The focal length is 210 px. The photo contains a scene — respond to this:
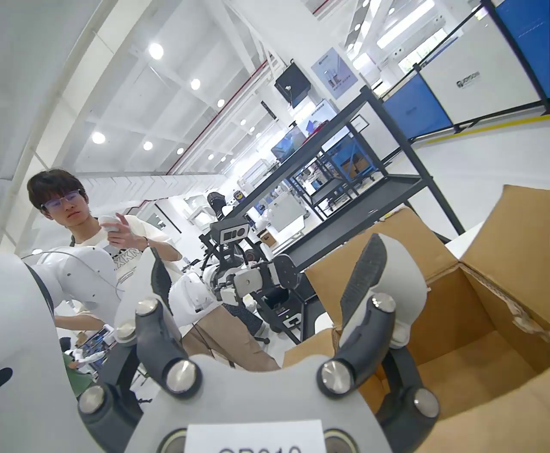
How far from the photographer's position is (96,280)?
17.75 inches

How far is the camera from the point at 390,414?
2.52 inches

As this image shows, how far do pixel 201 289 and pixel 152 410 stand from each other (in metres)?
0.410

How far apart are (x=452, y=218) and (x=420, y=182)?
179mm

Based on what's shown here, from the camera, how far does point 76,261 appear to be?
1.366ft

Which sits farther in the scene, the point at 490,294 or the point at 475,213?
the point at 475,213

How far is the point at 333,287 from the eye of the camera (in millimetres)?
381

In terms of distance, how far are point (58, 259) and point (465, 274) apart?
735mm

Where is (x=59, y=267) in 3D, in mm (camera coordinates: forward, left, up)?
(396, 418, -85)

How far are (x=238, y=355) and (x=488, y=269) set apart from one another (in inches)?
35.47

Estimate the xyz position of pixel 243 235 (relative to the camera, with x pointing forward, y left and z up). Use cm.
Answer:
(40.0, 4.8, -2.3)

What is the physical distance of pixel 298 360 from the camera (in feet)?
1.162

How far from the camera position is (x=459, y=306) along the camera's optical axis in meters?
0.312

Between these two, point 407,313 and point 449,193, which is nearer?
point 407,313

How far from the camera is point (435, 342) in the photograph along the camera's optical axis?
340 mm

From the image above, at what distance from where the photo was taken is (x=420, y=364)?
14.07 inches

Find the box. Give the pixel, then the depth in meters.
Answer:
[472, 301], 0.305 meters

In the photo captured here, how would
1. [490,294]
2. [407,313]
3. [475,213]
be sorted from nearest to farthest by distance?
[407,313] < [490,294] < [475,213]
